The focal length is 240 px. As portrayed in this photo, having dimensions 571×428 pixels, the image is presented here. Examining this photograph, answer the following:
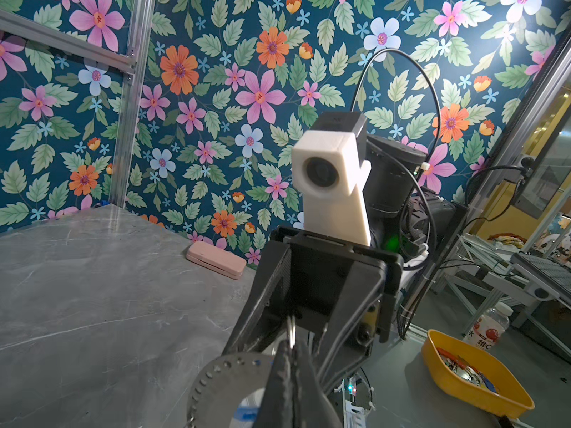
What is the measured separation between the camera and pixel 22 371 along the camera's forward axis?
13.76 inches

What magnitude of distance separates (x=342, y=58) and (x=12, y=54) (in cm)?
68.6

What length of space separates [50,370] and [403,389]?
2.222ft

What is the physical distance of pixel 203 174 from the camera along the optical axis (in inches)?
30.75

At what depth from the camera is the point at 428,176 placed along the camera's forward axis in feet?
2.148

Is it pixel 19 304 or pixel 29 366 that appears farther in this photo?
pixel 19 304

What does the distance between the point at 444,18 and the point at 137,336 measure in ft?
3.003

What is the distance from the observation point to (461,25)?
550 millimetres

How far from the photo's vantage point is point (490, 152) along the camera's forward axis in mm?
611

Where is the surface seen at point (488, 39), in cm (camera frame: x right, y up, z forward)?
(47.7, 38.4, 54.9)

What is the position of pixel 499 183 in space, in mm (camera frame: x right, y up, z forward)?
(553, 74, 596)

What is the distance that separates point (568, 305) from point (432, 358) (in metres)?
0.308

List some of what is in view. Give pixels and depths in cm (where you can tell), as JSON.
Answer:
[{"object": "keyring", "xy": [221, 370]}, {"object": "yellow bin", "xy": [476, 373], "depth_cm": 67.5}, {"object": "small silver split ring", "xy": [291, 331]}, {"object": "pink case", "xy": [217, 261], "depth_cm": 68.1}]

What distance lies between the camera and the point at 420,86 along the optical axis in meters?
0.600

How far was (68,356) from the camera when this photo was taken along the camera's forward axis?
386 millimetres

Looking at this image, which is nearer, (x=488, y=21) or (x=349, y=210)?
(x=349, y=210)

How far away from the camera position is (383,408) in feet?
1.625

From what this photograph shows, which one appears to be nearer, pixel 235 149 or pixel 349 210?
pixel 349 210
